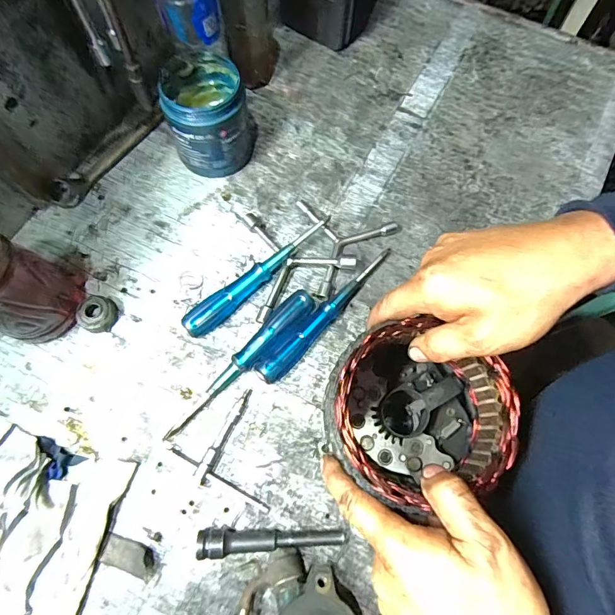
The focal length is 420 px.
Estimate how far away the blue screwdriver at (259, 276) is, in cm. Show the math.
Edges: (181, 322), (324, 224)
Physical size parallel to the image plane: about 18.9 cm
Apparent size = sqrt((324 - 181)^2 + (322 - 224)^2) = 173 px
Distance from the camera = focal length * physical size / apparent size = 420 * 18.9 / 173 = 45.9 cm
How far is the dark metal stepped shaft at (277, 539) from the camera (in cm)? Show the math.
Edges: (197, 543), (344, 543)
Physical size parallel to the image plane: about 13.0 cm
Apparent size = 344 - 197 = 147 px
Distance from the camera = focal length * physical size / apparent size = 420 * 13.0 / 147 = 37.1 cm
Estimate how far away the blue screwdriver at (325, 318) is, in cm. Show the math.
Edges: (262, 379), (390, 251)
Physical size parallel to the image plane: about 19.2 cm
Apparent size = sqrt((390 - 262)^2 + (379 - 251)^2) = 181 px
Distance from the camera = focal length * physical size / apparent size = 420 * 19.2 / 181 = 44.6 cm
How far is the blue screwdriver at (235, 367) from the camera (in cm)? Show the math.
Edges: (163, 437), (311, 296)
Physical size parallel to the image plane: about 20.6 cm
Apparent size = sqrt((311 - 163)^2 + (437 - 296)^2) = 204 px
Distance from the camera = focal length * physical size / apparent size = 420 * 20.6 / 204 = 42.4 cm
